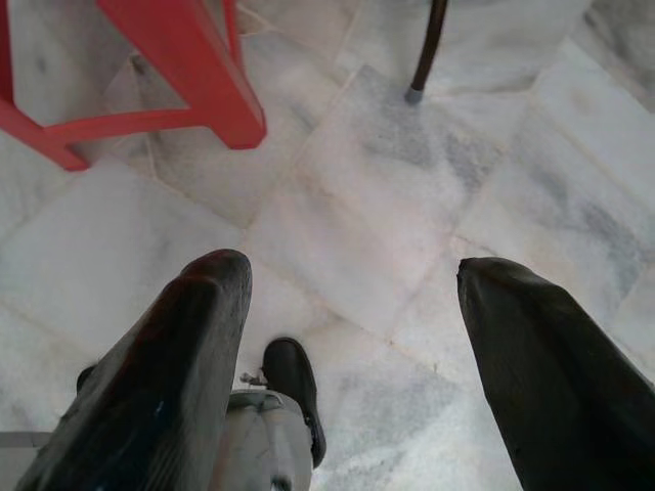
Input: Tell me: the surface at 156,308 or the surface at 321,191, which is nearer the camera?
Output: surface at 156,308
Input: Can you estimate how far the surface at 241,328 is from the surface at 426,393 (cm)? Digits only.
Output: 60.6
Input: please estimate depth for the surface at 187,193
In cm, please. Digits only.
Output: 66.1
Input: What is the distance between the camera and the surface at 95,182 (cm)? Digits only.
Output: 66.3
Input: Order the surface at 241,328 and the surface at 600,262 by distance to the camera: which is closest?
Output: surface at 241,328
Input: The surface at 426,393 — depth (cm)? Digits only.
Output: 63.6
